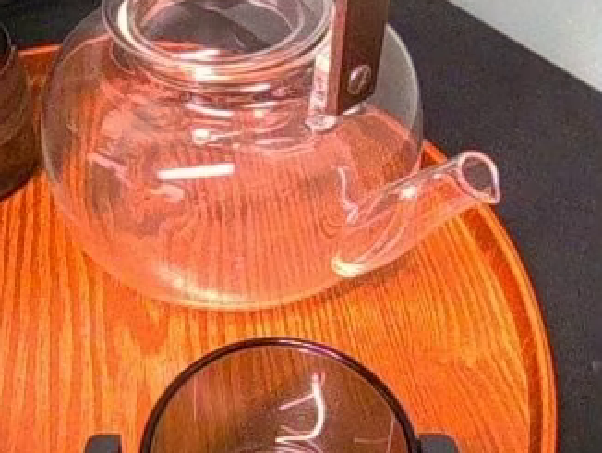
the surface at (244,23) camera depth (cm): 23
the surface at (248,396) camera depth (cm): 20
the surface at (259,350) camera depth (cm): 19
